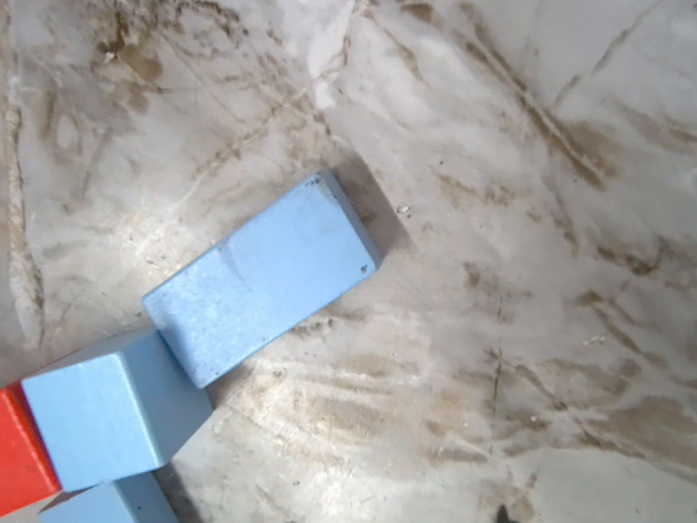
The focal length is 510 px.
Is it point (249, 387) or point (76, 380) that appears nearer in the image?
point (76, 380)

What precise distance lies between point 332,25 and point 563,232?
0.082 m

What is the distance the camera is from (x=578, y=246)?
13.4cm

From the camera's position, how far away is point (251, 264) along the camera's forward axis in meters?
0.137

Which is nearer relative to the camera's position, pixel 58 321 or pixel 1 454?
pixel 1 454

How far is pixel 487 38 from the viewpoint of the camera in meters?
0.130

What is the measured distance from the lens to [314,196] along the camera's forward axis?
0.429ft

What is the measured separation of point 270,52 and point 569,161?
8.6 cm

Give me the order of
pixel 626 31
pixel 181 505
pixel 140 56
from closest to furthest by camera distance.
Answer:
pixel 626 31 < pixel 140 56 < pixel 181 505

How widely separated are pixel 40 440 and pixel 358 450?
85mm

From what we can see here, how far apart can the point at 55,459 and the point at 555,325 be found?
0.137 metres

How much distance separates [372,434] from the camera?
0.154 m

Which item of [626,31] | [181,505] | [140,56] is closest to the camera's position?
[626,31]

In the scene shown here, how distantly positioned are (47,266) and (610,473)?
17.9cm

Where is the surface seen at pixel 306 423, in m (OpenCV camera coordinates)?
(-0.012, 0.046, 0.157)

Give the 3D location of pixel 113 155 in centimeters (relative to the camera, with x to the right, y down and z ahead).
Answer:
(-6.7, -2.9, 15.4)

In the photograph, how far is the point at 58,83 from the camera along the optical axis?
154mm

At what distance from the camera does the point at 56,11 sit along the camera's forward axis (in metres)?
0.151

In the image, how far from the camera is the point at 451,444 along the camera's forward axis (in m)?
0.150

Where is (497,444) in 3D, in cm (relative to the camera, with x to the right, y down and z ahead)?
(4.5, 5.1, 14.7)

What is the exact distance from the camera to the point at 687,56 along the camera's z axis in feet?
0.400

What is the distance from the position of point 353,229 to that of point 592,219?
0.065 meters
